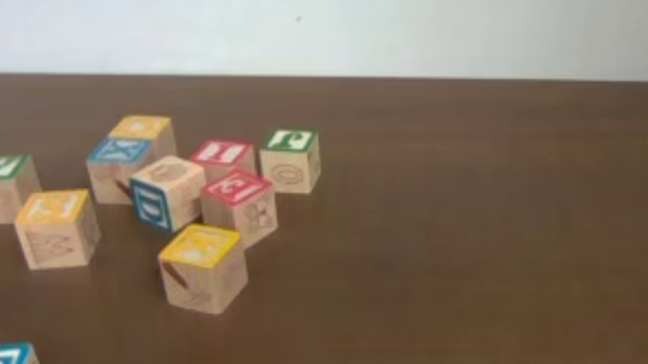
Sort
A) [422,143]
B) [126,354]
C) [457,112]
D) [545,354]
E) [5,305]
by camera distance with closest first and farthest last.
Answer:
[545,354]
[126,354]
[5,305]
[422,143]
[457,112]

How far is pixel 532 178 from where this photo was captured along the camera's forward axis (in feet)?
1.532

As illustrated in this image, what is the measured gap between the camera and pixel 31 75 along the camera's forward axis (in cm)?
66.3

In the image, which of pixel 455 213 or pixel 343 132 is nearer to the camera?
pixel 455 213

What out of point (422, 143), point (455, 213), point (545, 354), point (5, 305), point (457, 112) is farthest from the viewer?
point (457, 112)

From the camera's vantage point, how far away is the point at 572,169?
475mm

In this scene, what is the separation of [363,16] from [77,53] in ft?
0.804

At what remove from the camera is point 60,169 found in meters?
0.517

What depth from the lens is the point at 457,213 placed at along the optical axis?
0.437 metres

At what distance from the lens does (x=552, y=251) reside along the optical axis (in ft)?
1.306

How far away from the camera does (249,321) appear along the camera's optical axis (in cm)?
37.0

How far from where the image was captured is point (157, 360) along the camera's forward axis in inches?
13.87

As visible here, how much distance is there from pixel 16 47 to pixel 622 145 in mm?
506

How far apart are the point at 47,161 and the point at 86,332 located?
7.50 inches

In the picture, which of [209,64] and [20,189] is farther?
[209,64]

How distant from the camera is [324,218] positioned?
44.5 cm

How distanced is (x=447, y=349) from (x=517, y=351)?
0.034m

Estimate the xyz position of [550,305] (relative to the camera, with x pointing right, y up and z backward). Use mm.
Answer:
(118, -65, -358)

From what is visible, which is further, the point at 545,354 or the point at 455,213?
the point at 455,213

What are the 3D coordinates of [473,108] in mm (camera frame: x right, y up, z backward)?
(122, 60, -567)

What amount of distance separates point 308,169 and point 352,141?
79mm

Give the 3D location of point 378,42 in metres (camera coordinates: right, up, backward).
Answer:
(0.049, 0.120, -0.610)

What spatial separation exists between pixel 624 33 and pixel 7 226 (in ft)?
1.576
